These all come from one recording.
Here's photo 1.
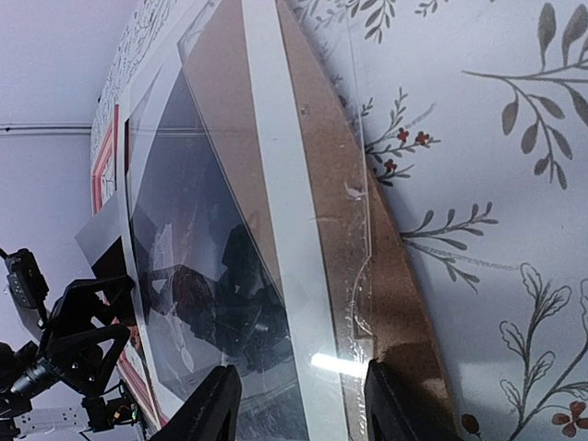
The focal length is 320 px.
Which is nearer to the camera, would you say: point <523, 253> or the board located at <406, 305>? Point <523, 253>.
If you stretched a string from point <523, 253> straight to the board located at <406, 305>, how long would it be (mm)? Approximately 38mm.
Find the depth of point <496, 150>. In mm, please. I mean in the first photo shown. Approximately 67mm.
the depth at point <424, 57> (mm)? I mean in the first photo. Approximately 79mm.
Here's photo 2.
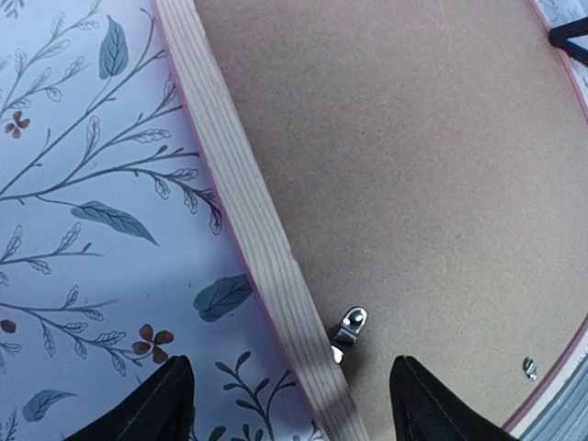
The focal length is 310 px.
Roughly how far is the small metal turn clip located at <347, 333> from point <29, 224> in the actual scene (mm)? Approximately 127mm.
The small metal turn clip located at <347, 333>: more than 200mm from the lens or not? Nope.
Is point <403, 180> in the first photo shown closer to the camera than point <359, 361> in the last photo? Yep.
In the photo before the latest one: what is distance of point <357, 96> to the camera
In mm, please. Approximately 98mm.
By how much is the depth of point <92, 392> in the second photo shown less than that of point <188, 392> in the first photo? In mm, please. 152mm.
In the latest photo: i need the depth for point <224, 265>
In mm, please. Approximately 108mm.
